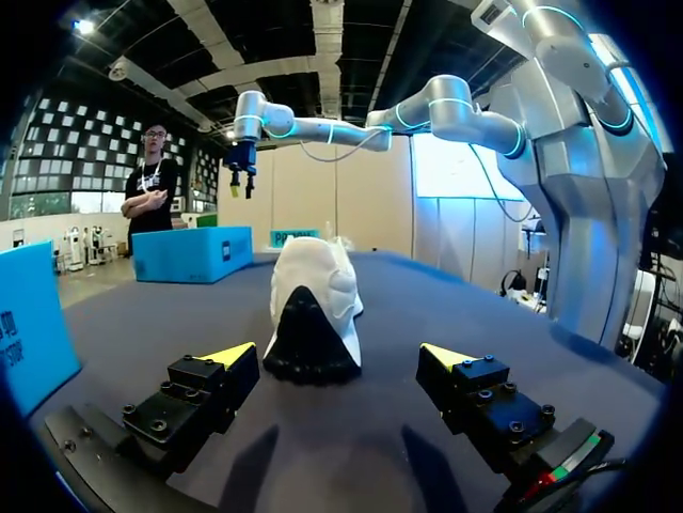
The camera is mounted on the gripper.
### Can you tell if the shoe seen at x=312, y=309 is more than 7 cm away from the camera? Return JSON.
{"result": true}

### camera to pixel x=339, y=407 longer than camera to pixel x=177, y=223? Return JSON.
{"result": false}

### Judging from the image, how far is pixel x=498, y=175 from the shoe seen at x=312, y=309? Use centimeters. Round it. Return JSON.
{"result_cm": 210}

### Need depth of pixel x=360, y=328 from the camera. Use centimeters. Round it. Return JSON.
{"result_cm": 29}

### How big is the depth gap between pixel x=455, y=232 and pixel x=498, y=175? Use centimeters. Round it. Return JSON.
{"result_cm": 79}

